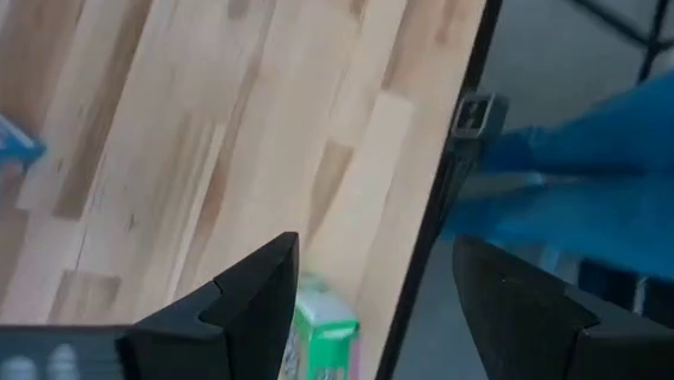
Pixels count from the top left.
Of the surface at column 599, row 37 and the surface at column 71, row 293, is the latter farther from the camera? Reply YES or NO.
NO
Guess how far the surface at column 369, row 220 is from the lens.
Along the camera's viewing axis, the surface at column 369, row 220 is 16 in out.
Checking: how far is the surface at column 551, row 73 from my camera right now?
In this image, the depth of the surface at column 551, row 73 is roughly 61 in.
